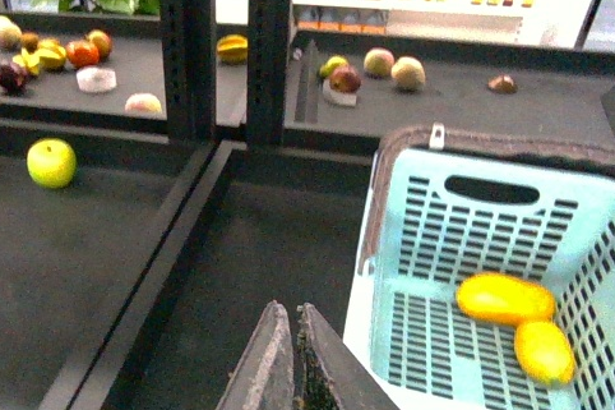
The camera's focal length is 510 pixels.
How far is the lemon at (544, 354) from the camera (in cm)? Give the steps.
Actual size ~ 7.4 cm
Opposite edges: (544, 319), (544, 385)
Size in pixels = 385 - 319 = 66 px
Distance from the camera = focal length * actual size / size in pixels = 510 * 7.4 / 66 = 57.2 cm
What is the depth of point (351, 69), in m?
1.28
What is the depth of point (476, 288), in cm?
63.6
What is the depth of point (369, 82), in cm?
139.8
